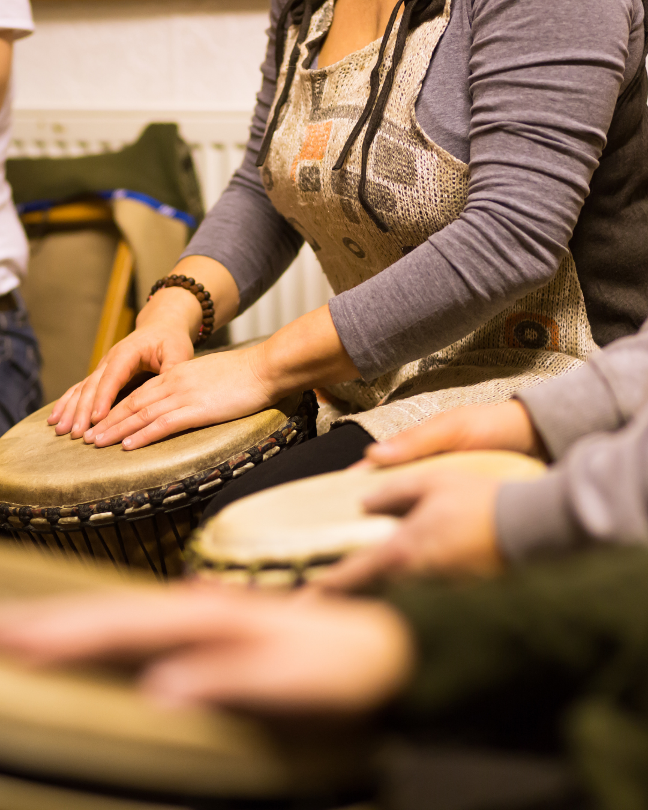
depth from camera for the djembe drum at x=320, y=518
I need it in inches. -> 22.3 inches
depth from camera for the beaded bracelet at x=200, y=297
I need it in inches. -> 36.9 inches
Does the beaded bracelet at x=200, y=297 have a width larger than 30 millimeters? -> Yes
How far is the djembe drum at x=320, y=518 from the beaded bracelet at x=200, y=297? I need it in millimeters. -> 435 millimeters
